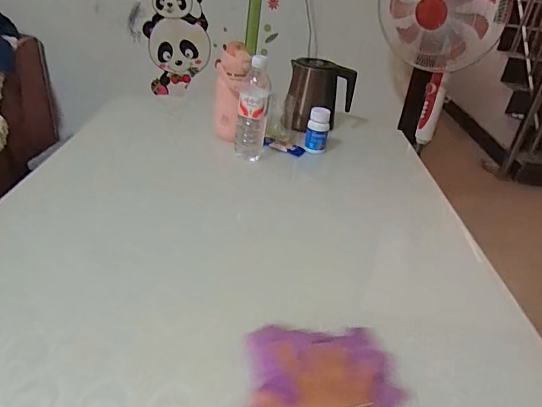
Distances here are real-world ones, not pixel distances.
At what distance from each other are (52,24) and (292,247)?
137.3 centimetres

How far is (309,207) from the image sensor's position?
1293 millimetres

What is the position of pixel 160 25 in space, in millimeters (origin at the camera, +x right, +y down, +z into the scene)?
(-465, -751, 1786)

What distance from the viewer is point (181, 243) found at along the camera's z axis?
125.3cm

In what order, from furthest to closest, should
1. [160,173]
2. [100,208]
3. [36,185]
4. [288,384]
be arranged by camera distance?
[160,173]
[100,208]
[36,185]
[288,384]

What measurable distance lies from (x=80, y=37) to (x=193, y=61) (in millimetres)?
478

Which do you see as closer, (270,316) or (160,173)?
(160,173)

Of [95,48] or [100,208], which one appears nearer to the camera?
[100,208]

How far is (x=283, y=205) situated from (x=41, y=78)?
128.2cm

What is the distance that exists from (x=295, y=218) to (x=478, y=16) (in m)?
0.836

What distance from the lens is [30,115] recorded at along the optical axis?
1.782 metres

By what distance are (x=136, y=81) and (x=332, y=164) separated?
110.1 cm

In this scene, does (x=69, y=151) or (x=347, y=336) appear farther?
(x=69, y=151)

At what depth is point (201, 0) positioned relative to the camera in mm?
1722

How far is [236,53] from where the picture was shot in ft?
3.136

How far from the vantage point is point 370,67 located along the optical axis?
5.863ft

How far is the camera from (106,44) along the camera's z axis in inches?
71.44

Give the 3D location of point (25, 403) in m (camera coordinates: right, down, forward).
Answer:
(-0.241, 0.197, 0.416)

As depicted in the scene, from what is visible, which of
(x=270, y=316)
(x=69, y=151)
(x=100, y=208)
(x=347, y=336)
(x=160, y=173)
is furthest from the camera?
(x=270, y=316)

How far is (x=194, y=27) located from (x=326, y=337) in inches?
62.61

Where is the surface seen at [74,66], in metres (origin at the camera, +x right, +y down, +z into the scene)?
(-0.856, -0.595, 1.847)

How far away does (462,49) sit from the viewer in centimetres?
139.3

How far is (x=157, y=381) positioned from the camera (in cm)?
45.6
